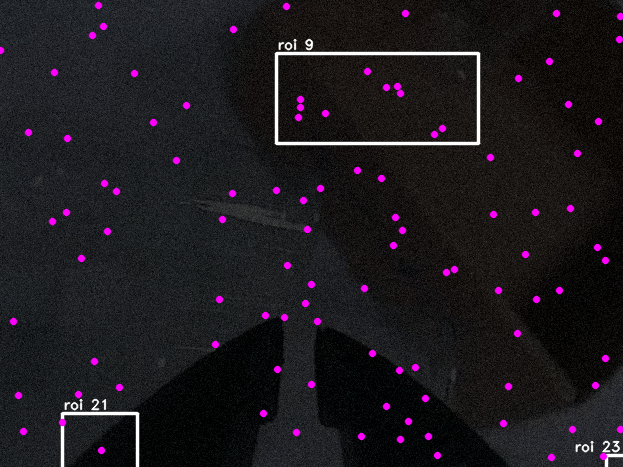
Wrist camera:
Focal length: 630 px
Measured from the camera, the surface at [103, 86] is 25 cm away.
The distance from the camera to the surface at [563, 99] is 31 cm.
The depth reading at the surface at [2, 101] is 23 cm.
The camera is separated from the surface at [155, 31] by 27 cm.
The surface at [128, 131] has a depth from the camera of 25 cm.
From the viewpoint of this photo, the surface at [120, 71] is 25 cm away.
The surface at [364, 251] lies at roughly 24 cm from the camera.
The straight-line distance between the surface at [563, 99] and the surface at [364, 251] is 15 cm.
